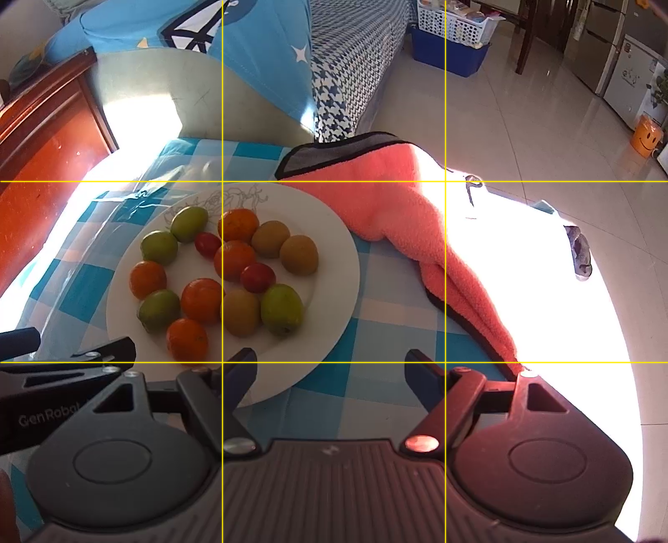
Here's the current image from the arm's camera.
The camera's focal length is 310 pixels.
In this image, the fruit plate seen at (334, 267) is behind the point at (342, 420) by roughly 46 millimeters.
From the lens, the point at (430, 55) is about 1261 millimeters away.
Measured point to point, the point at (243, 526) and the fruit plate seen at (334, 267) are 196 millimeters apart.
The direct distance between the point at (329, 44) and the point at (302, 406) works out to 558 millimeters.
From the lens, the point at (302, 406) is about 184 millimeters away.
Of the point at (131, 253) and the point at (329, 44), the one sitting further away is the point at (329, 44).
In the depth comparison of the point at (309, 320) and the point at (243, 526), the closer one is the point at (243, 526).
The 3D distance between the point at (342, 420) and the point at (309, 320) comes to 69 millimeters.
